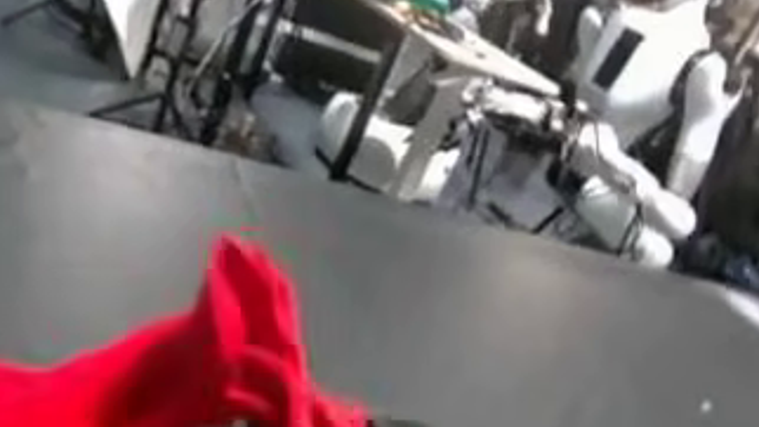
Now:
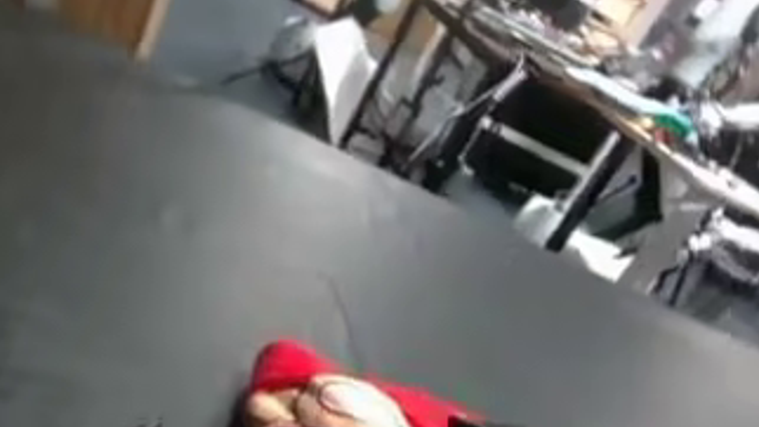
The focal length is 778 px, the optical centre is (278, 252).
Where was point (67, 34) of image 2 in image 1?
out of view
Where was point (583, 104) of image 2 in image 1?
out of view
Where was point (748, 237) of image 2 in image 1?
[516, 101]
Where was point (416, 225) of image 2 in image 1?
[32, 148]
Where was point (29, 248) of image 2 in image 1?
out of view
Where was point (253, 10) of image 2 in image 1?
out of view
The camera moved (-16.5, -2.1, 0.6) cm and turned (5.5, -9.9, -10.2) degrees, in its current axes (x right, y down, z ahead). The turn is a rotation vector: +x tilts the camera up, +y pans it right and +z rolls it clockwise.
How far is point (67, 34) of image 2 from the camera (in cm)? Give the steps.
Match in image 1: out of view, so can't triangulate
Depth by eye ≈ 55.9 cm
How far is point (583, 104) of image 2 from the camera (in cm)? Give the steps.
Match in image 1: out of view, so can't triangulate
Depth by eye ≈ 200.1 cm
